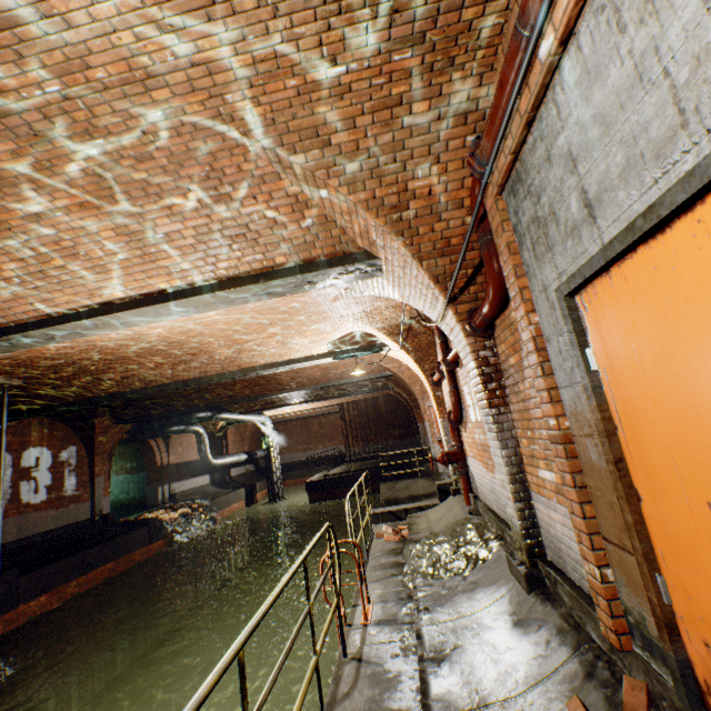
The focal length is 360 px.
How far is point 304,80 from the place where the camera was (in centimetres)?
259

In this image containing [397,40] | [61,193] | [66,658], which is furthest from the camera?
[66,658]

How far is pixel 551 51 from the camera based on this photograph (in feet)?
5.70

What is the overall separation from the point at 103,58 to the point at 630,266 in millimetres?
3256

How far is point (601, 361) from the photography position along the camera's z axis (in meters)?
1.98

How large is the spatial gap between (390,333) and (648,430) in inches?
267

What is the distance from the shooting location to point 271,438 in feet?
79.7

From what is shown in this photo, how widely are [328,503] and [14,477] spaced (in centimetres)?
1403

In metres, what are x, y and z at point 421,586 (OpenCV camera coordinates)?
(0.89, 3.10, 4.78)

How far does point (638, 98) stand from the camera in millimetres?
1386

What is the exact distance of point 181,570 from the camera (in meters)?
16.3

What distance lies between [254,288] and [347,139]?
7.44ft

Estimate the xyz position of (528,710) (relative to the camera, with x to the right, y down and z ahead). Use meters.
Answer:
(1.19, 2.45, 2.45)

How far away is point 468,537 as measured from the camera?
218 inches

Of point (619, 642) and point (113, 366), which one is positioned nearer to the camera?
point (619, 642)

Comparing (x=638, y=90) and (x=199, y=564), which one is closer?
(x=638, y=90)

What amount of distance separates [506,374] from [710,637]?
98.1 inches

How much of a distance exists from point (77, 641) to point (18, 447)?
656 cm

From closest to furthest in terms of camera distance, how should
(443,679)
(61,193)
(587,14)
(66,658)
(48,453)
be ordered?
(587,14) < (443,679) < (61,193) < (66,658) < (48,453)

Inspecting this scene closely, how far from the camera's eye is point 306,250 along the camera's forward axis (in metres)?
4.34

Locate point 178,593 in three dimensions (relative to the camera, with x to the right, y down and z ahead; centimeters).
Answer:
(-789, 1060, 1582)

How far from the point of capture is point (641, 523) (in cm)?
188

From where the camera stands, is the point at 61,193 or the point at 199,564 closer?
the point at 61,193
